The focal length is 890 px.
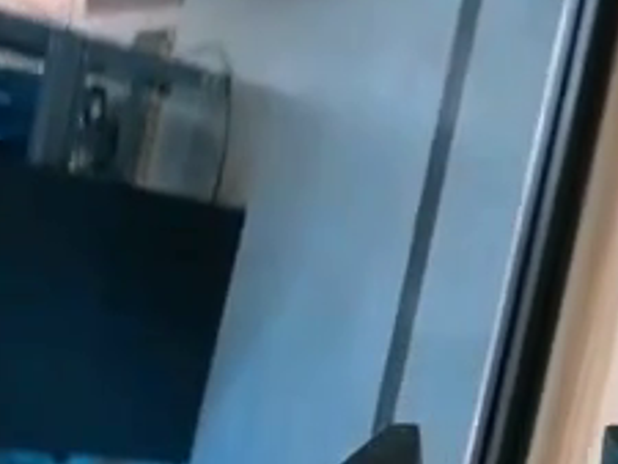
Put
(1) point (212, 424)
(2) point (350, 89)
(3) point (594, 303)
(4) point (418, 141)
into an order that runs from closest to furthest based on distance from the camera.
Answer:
(3) point (594, 303) → (4) point (418, 141) → (2) point (350, 89) → (1) point (212, 424)

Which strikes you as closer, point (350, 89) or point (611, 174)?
point (611, 174)

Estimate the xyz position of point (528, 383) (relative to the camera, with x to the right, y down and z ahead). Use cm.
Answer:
(10.7, 7.3, 41.7)

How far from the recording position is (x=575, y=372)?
0.400m

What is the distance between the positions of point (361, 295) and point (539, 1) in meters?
0.798

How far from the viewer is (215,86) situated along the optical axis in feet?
10.569

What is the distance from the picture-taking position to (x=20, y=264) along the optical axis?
262.3 cm

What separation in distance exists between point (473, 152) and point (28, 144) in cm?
169.4

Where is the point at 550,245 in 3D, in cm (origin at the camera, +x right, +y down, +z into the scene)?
(11.6, 0.6, 41.5)

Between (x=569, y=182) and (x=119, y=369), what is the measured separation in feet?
8.112

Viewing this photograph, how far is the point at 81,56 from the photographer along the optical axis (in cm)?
309.3

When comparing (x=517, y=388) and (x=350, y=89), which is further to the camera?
(x=350, y=89)

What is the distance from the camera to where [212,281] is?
2.809m

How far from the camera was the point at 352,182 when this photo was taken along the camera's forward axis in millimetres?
2298

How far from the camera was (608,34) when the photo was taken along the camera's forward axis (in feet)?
1.361

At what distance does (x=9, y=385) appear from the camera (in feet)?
8.708

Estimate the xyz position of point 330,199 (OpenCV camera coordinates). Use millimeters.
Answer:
(68, -83, 2384)

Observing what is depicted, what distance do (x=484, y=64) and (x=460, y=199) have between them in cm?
29.3

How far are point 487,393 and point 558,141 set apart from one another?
0.421 ft

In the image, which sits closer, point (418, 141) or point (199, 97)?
point (418, 141)

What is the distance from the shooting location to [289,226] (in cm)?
256.2

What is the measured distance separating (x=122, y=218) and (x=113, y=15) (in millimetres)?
2090

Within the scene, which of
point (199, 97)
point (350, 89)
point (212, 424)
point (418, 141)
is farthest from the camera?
point (199, 97)
